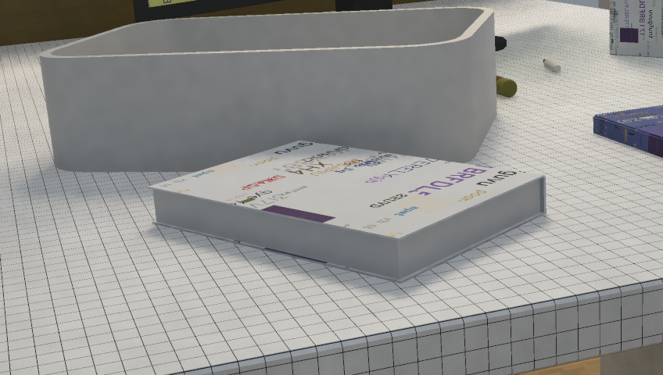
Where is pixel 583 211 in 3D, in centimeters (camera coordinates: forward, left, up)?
(55.2, -12.8, -1.2)

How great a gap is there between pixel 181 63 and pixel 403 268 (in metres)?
0.257

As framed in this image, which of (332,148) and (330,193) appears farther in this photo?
(332,148)

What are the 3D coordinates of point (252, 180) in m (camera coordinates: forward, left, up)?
(0.576, 0.042, 0.004)

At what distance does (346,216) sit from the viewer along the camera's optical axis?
502mm

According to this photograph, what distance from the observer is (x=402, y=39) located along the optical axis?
0.821m

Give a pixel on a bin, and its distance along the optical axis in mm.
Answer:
(272, 87), 659 mm

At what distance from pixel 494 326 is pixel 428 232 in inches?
2.56

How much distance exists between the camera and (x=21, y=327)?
0.452 meters

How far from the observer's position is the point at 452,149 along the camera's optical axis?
65.3 cm

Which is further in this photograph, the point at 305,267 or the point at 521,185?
the point at 521,185

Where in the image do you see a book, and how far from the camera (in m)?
(352, 206), 0.516 m

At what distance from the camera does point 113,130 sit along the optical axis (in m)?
0.693

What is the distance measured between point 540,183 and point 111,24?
99.3cm

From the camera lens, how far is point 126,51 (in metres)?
0.833

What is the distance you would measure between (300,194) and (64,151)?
23.2 centimetres

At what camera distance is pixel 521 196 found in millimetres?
536

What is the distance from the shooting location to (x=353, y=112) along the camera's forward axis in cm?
65.0

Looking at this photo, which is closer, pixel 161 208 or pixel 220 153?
pixel 161 208
